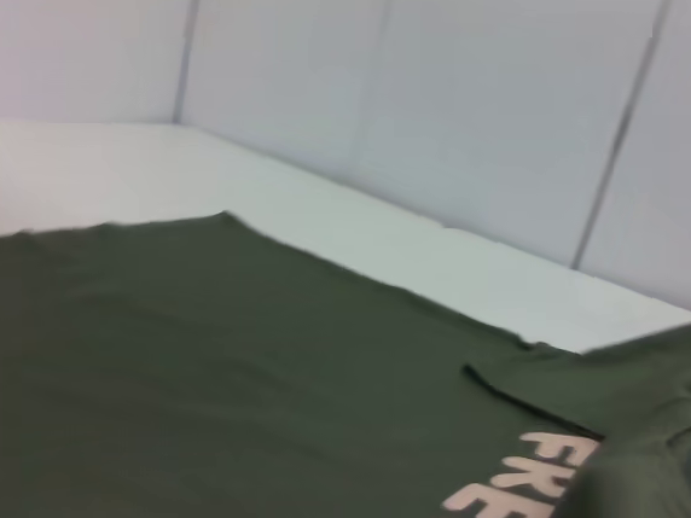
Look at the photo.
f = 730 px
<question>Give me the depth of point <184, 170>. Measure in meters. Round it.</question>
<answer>The depth is 1.03 m.</answer>
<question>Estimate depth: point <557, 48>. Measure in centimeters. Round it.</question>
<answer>94 cm from the camera.</answer>
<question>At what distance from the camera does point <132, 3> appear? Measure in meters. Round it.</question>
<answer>It's roughly 1.16 m from the lens.</answer>
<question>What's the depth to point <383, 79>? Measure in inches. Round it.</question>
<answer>Point <383, 79> sits about 43 in away.</answer>
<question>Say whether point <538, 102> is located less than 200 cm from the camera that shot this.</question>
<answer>Yes</answer>
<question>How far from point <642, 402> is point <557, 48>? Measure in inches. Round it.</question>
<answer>I'd say 21 in.</answer>
